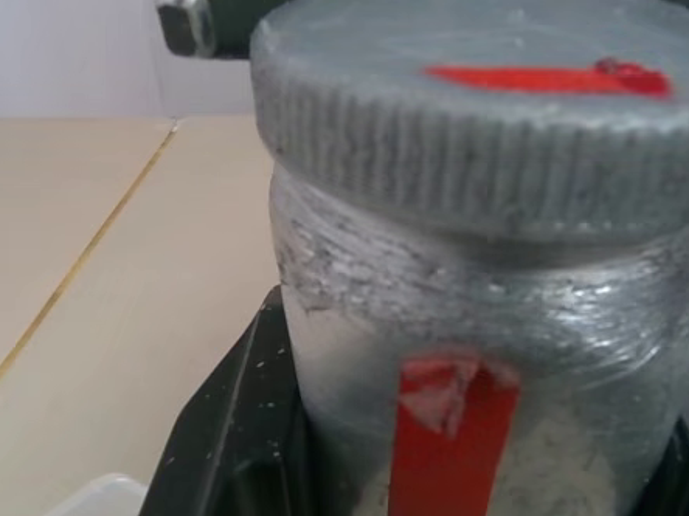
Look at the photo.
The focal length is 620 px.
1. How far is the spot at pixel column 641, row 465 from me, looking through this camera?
around 5.9 centimeters
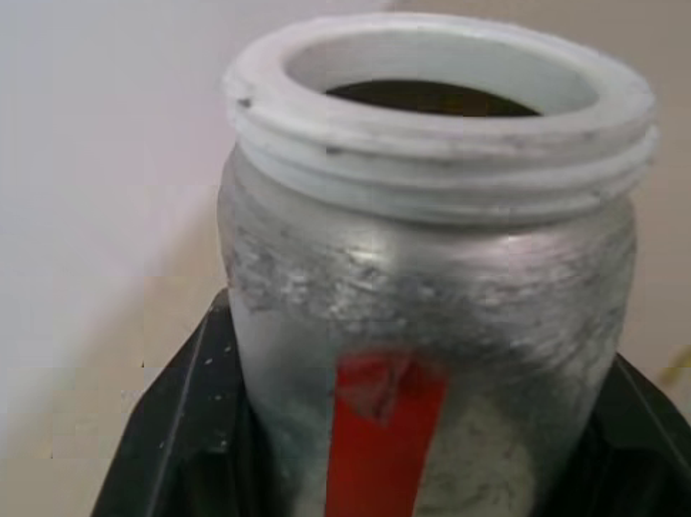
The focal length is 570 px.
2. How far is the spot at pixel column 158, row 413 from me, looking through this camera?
around 6.2 centimeters
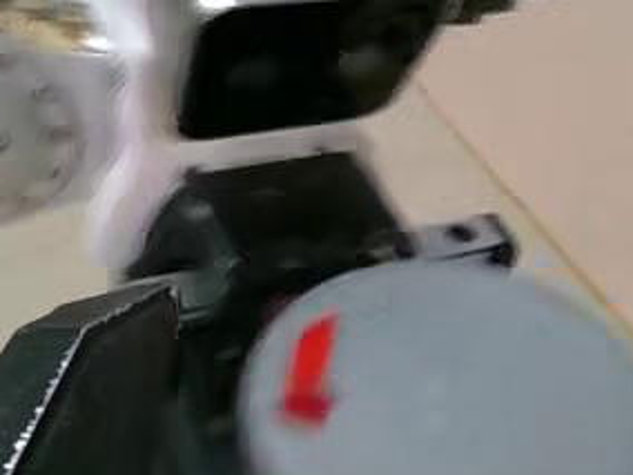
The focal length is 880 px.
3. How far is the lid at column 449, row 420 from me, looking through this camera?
around 9.6 centimeters
